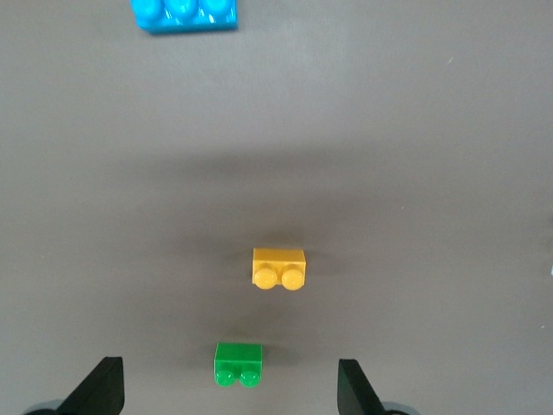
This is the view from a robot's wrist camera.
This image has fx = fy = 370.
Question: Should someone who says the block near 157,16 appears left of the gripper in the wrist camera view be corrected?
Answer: No.

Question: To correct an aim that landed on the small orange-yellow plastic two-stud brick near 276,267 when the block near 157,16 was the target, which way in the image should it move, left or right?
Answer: Left.

